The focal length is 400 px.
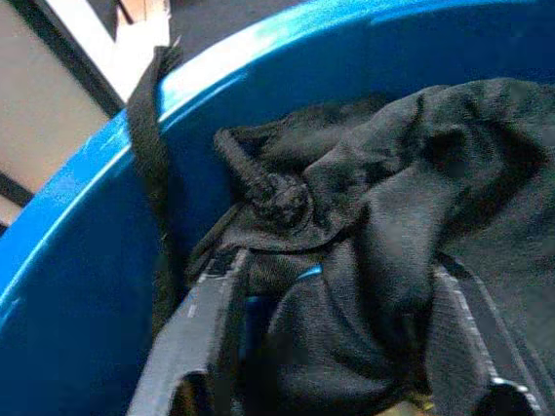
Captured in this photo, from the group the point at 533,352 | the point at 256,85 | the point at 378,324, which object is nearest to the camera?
the point at 533,352

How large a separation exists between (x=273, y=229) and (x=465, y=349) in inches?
2.55

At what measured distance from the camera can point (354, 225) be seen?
100 mm

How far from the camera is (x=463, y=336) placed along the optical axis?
7.4 cm

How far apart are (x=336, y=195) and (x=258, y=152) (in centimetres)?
3.3

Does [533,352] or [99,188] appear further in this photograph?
[99,188]

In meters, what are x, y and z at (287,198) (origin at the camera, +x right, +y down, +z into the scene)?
(0.003, -0.003, 0.115)

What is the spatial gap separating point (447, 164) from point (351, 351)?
5.3 centimetres

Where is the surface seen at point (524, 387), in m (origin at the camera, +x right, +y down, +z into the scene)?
(0.040, 0.029, 0.063)

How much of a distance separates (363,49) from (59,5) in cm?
88.0

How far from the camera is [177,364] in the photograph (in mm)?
68

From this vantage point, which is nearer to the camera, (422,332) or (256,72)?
(422,332)

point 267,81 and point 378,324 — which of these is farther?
point 267,81

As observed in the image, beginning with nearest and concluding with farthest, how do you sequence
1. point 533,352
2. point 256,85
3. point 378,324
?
point 533,352 → point 378,324 → point 256,85

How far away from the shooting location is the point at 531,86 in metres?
0.108

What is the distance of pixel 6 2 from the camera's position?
68.6 cm

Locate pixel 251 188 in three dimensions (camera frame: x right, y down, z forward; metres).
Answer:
(-0.008, -0.006, 0.121)

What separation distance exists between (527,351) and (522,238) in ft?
0.153

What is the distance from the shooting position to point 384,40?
5.20 inches

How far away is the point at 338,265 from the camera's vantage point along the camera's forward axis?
0.333 feet

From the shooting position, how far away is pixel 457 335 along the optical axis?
2.99 inches

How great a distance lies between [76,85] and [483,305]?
0.935 meters

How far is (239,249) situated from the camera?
0.358 feet
